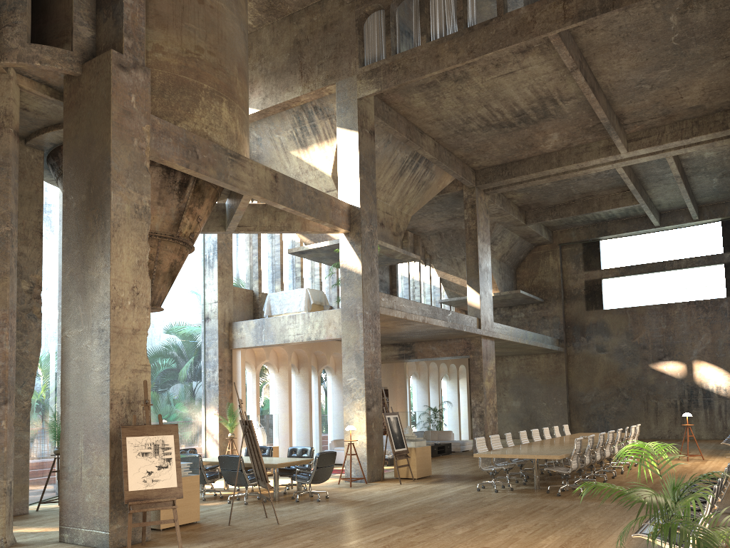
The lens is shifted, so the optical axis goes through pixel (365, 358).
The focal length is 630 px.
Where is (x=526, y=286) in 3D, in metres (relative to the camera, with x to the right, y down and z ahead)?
(7.48, -3.34, 29.01)

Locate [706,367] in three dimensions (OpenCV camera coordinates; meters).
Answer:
(13.69, 0.36, 25.15)

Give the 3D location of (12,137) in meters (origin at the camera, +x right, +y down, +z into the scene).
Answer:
(-4.80, -3.01, 8.52)

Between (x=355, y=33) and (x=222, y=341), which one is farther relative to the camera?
(x=222, y=341)

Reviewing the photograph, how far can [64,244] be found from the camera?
28.3 ft

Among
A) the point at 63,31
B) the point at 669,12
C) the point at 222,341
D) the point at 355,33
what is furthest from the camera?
the point at 222,341

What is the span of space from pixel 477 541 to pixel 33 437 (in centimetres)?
4094

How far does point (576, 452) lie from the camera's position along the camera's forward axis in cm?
1143

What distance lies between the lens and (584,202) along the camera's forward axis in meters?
24.1

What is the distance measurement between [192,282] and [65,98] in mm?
54397

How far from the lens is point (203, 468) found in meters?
12.7

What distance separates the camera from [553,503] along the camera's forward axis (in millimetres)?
10461

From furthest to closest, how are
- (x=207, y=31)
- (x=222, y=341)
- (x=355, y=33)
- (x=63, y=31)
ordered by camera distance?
(x=222, y=341), (x=355, y=33), (x=207, y=31), (x=63, y=31)

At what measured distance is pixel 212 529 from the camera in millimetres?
8936

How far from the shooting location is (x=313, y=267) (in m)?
20.5

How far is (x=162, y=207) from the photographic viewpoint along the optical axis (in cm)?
1123

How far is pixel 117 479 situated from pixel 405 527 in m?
3.87

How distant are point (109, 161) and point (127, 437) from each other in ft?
11.8

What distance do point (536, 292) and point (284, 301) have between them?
15695 millimetres

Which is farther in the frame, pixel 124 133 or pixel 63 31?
pixel 63 31

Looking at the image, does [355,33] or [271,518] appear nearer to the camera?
[271,518]

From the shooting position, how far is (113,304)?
804cm

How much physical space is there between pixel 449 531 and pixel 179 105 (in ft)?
26.8
